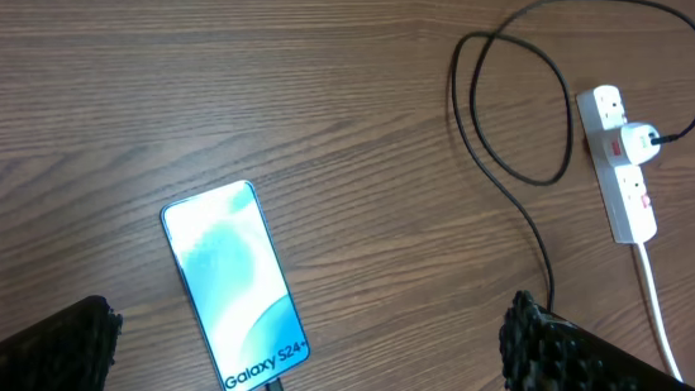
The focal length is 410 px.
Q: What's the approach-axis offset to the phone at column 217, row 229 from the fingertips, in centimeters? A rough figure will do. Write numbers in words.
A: twenty centimetres
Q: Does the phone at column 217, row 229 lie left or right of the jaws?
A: left
